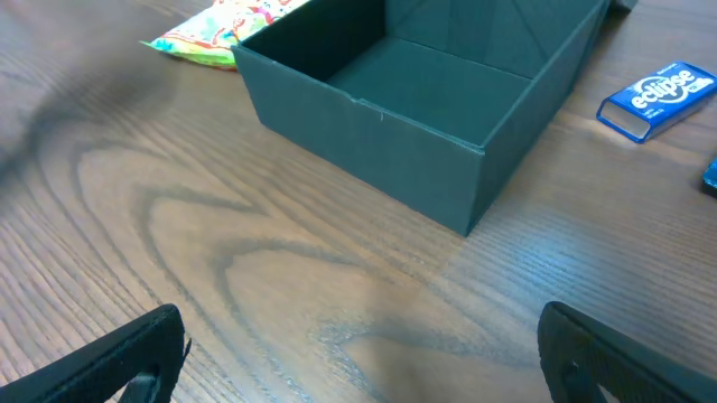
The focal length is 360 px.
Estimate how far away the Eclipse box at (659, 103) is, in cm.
27.5
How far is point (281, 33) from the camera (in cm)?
28.2
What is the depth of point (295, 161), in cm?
29.4
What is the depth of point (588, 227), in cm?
23.0
